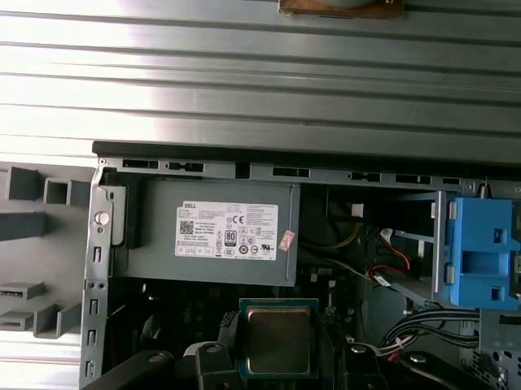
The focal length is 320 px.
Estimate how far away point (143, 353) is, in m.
0.105
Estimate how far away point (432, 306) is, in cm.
33.0
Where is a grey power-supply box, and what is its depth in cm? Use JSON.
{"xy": [221, 231], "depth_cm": 24.8}
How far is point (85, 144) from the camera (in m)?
0.409
